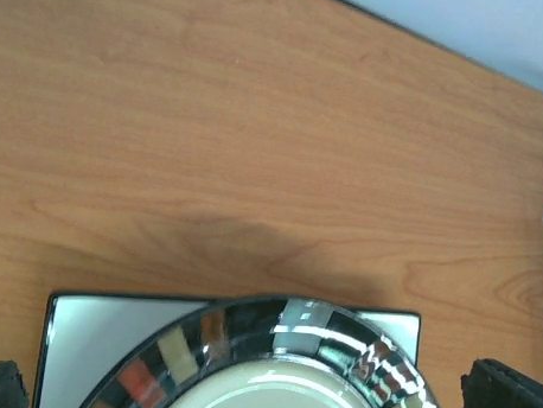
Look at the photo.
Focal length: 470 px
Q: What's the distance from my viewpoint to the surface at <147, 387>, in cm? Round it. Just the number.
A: 19
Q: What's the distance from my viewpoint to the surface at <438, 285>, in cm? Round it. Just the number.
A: 34
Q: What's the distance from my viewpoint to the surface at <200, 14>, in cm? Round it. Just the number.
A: 30
